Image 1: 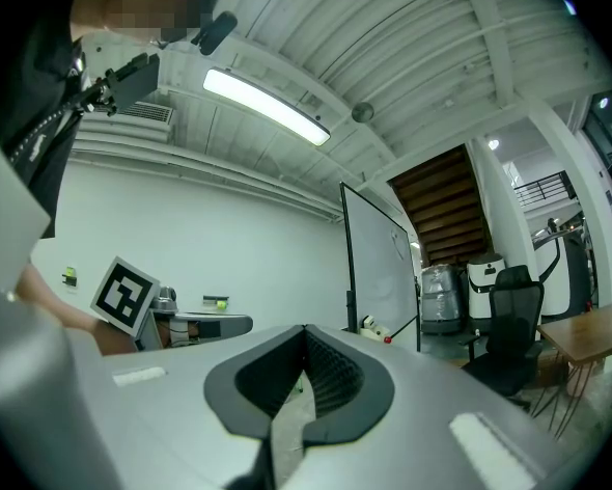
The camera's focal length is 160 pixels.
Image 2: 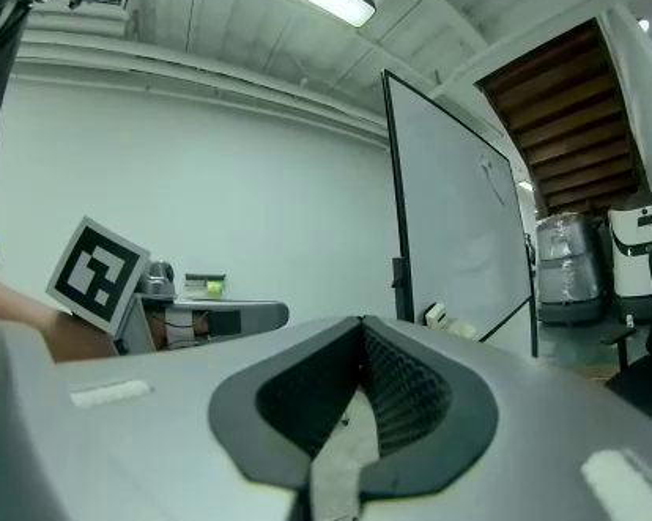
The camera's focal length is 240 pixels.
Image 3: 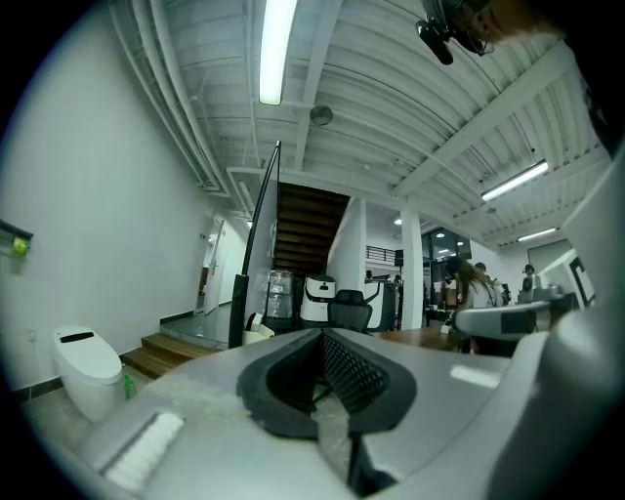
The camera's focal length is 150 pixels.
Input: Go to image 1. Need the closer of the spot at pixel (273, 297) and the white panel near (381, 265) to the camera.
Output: white panel near (381, 265)
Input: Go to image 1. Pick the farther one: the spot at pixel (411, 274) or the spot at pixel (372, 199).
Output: spot at pixel (372, 199)
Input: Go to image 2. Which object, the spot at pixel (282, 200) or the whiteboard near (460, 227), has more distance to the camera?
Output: spot at pixel (282, 200)
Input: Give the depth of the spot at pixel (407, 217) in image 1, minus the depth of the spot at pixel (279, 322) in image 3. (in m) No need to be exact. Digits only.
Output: 1.0
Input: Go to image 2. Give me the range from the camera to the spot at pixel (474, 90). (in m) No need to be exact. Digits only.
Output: 1.6
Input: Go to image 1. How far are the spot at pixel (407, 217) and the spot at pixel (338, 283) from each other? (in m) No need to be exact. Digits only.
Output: 2.3
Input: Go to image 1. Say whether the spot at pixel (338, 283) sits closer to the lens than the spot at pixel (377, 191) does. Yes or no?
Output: No
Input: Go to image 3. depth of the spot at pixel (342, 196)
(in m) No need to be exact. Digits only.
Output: 2.5
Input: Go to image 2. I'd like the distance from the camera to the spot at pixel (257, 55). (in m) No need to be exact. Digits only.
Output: 1.5
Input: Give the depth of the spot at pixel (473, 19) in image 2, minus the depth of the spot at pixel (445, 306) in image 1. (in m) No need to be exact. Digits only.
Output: -0.8
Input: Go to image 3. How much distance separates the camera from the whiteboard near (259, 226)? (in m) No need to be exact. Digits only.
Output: 0.5
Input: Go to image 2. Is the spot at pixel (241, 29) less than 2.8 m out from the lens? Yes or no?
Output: Yes
